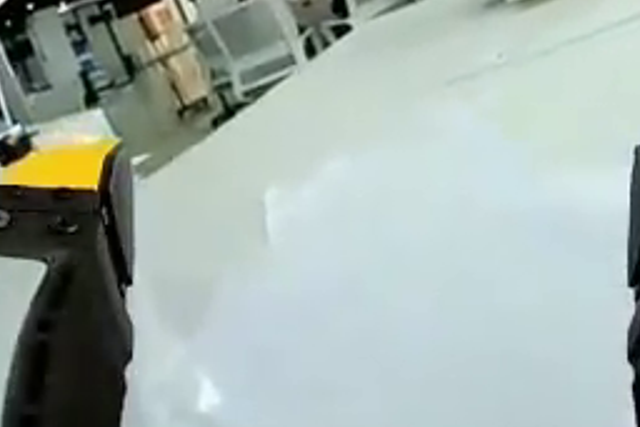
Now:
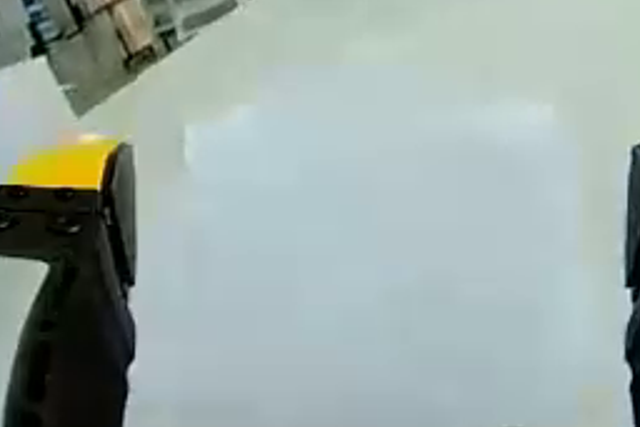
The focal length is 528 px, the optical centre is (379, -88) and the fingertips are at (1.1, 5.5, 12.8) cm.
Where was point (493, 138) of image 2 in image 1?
[539, 193]
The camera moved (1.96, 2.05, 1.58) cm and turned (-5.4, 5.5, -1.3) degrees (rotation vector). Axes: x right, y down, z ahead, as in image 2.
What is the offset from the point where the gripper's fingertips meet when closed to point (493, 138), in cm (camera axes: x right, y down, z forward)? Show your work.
Same point in image 1: (539, 193)
Lens distortion: too large to triangulate
Depth ≈ 26.2 cm
Right of the camera ≈ 6.2 cm
Down from the camera ≈ 12.3 cm
From the fingertips = (right, down, depth) - fingertips = (6.2, 12.3, 26.2) - (1.1, 5.5, 12.8) = (5.1, 6.8, 13.4) cm
Between the fingers? no
